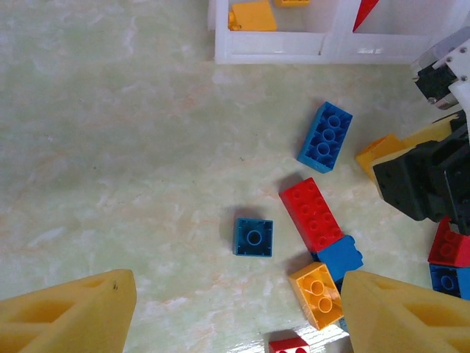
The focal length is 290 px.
1. Let me know if the white tray seen at (272, 50) or the small blue brick seen at (253, 237) is nearer to the fingertips.
The small blue brick.
